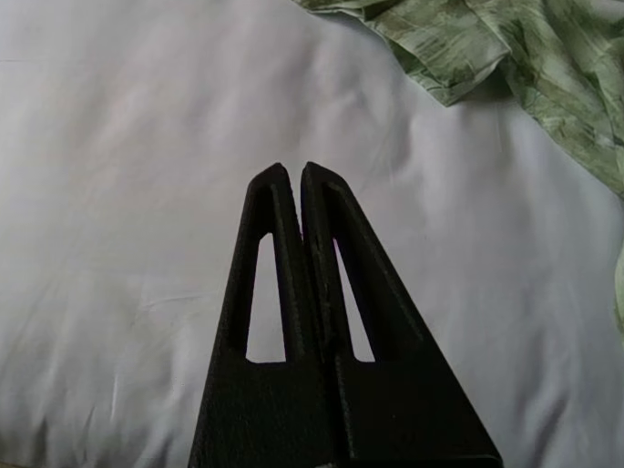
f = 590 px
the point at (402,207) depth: 13.6 inches.
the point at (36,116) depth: 14.0 inches.
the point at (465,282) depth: 12.8 inches.
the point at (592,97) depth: 14.4 inches.
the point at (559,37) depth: 14.7 inches.
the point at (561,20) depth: 14.8 inches.
